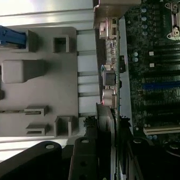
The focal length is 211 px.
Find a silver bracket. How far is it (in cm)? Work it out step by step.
Position in the image: (113, 7)
Edges: (99, 2), (140, 3)
Apparent span = √((140 − 99)² + (3 − 2)²) = 41 px
Physical span ≈ 2.4 cm
Distance = focal length × physical span ÷ apparent span = 211 × 2.4 ÷ 41 = 12.4 cm
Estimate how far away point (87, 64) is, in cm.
40.3
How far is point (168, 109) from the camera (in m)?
0.387
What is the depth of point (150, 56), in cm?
37.9
